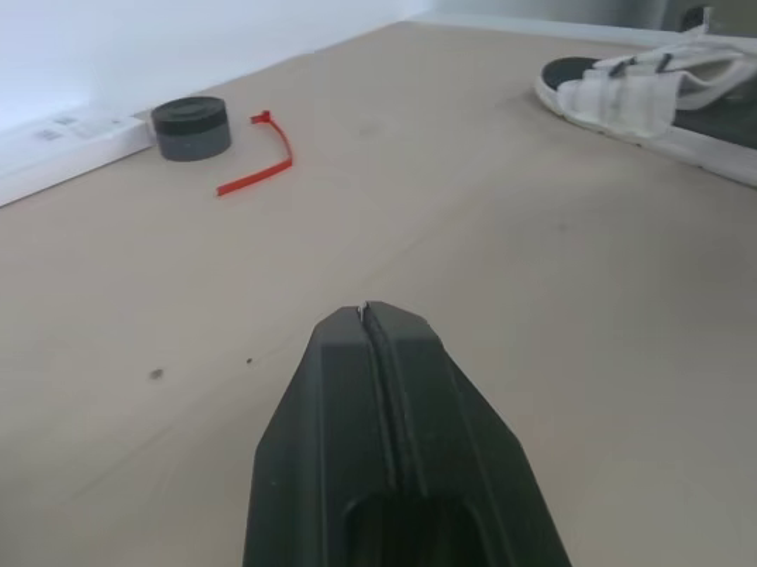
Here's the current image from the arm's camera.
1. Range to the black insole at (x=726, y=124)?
0.365 metres
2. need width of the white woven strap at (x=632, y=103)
0.040 metres
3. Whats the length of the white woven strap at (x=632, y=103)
0.086 metres
